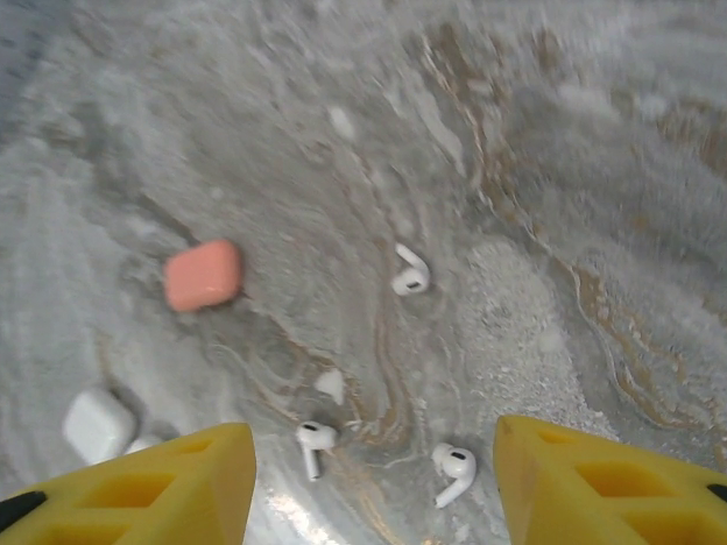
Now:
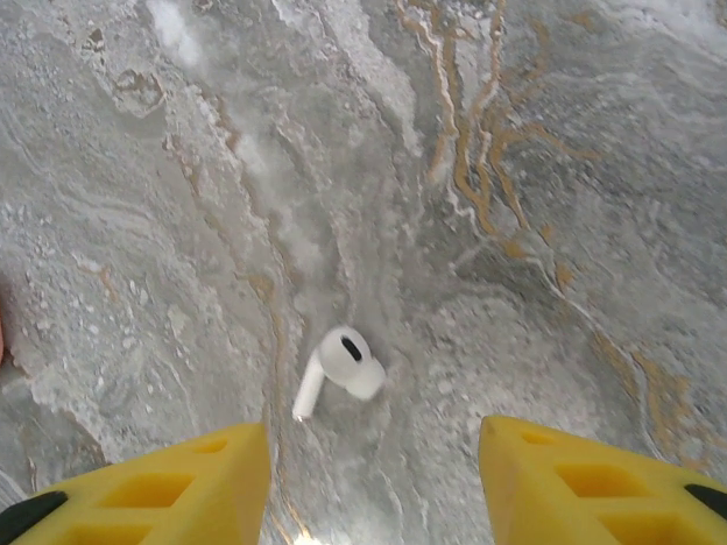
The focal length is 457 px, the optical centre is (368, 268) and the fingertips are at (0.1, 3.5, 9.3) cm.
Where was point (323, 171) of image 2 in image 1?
[414, 185]
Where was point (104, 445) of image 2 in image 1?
[289, 332]
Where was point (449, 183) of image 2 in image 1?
[478, 187]
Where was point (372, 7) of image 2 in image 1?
[442, 106]
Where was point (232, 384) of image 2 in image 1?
[362, 295]
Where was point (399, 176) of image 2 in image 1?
[453, 185]
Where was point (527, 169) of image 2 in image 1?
[519, 179]
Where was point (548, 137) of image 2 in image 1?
[529, 163]
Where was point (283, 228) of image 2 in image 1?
[392, 215]
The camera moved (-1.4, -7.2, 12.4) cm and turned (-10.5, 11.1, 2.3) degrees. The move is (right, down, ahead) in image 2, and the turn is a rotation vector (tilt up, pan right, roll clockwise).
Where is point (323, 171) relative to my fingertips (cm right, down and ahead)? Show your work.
In image 1: (414, 185)
Lens distortion: small
Without the rotation = (414, 185) rotated by (10.5, -11.1, -2.3) degrees = (320, 94)
Shift in y = 94 - 171 = -77 px
Pixels from centre = 94 - 268 = -174 px
Depth = (focal length · move down - pixels from centre · move ahead) / shift = (457 · (-7.2) - (-174) · 12.4) / (-77) = (-3290.4 - (-2157.6)) / (-77) = -1132.8 / (-77) = 14.7 cm
Right of the camera = (x - centre x) · depth / focal length = (323 - 368) · 14.7 / 457 = -1.4 cm
Down from the camera = (y - centre y) · depth / focal length = (171 - 268) · 14.7 / 457 = -3.1 cm
From the fingertips = (right, down, depth) - fingertips = (-1.4, -3.1, 14.7) - (0.1, 3.5, 9.3) = (-1.5, -6.6, 5.4) cm
Is that point where the fingertips would close? no
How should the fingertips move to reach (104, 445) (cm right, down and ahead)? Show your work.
In image 1: (289, 332)
Lens distortion: small
Without the rotation = (289, 332) rotated by (10.5, -11.1, -2.3) degrees = (196, 254)
Shift in y = 254 - 445 = -191 px
Pixels from centre = 254 - 268 = -14 px
Depth = (focal length · move down - pixels from centre · move ahead) / shift = (457 · (-7.2) - (-14) · 12.4) / (-191) = (-3290.4 - (-173.6)) / (-191) = -3116.8 / (-191) = 16.3 cm
Right of the camera ≈ -9.6 cm
Down from the camera ≈ 6.4 cm
From the fingertips = (right, down, depth) - fingertips = (-9.6, 6.4, 16.3) - (0.1, 3.5, 9.3) = (-9.7, 2.9, 7.0) cm
Is that point where the fingertips would close? no
